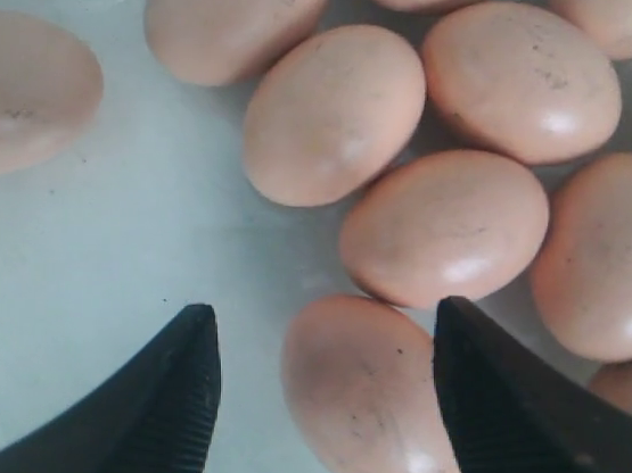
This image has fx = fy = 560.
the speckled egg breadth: 0.038 meters.
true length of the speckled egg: 0.056 meters.
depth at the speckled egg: 0.145 meters.
